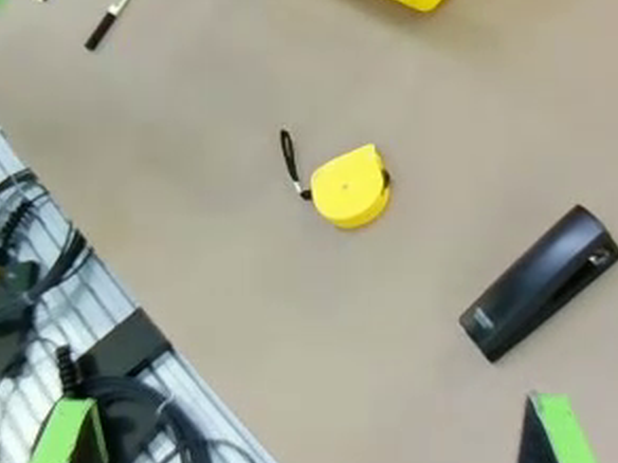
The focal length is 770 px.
To slide the black stapler away from the tape measure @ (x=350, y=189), which way do I push it, left or right, from the camera's view?

Right.

Suppose the black stapler is to be moved into the tape measure's column of the photo. Is the needed shift toward the left?

Yes.

